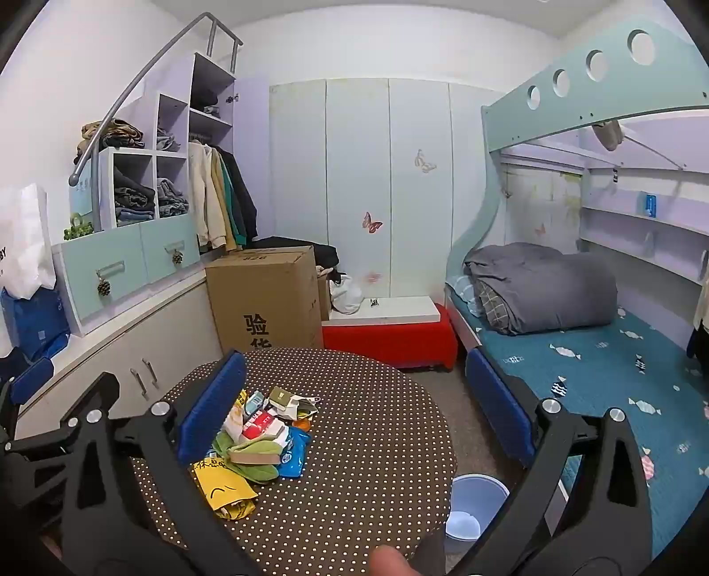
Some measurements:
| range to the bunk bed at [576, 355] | 87.5 cm. |
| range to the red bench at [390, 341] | 150.5 cm. |
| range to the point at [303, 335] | 114.4 cm. |
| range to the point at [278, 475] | 29.8 cm. |
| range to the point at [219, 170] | 121.2 cm. |
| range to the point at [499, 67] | 131.6 cm. |
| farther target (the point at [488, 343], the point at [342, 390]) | The point at [488, 343]. |
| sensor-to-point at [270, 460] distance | 30.9 cm. |
